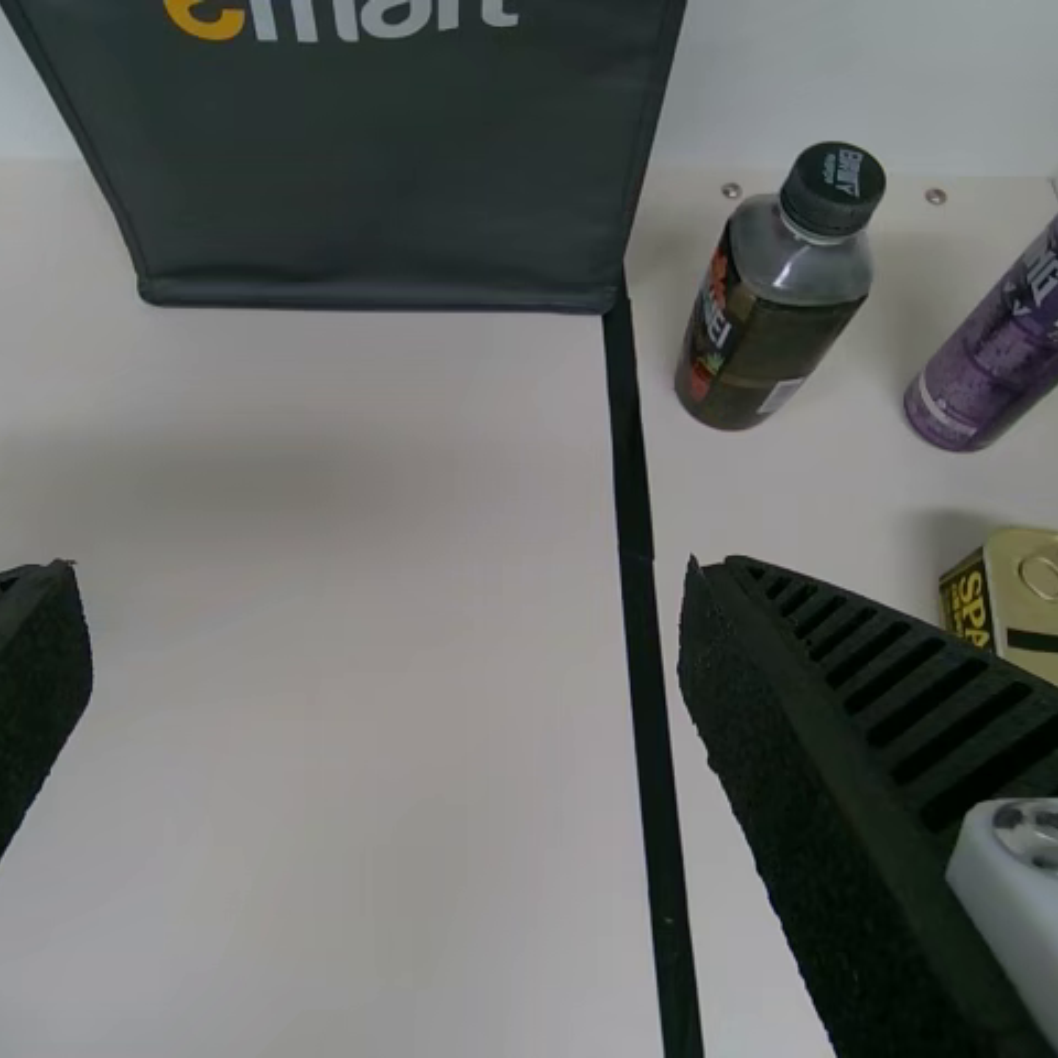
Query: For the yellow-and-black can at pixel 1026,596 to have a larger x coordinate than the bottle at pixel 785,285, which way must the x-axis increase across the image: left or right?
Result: right
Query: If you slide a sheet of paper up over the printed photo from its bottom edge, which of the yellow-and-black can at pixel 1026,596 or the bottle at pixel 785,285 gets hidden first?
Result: the yellow-and-black can
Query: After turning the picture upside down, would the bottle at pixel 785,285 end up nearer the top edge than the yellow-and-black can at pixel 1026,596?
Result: no
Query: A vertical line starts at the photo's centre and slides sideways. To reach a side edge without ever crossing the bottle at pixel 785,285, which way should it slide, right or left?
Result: left
